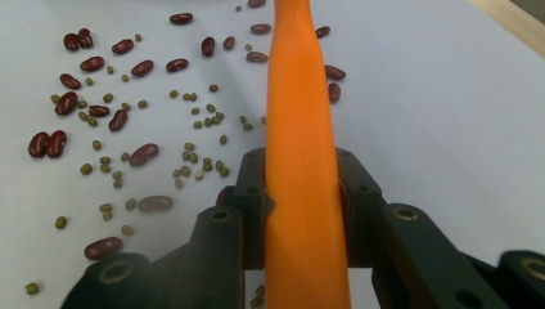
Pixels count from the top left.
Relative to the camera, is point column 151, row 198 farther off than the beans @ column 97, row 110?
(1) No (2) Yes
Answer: (1) No
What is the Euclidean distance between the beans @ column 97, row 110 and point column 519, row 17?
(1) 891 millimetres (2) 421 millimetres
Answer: (2) 421 millimetres
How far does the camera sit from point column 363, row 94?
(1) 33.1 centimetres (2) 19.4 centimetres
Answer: (2) 19.4 centimetres
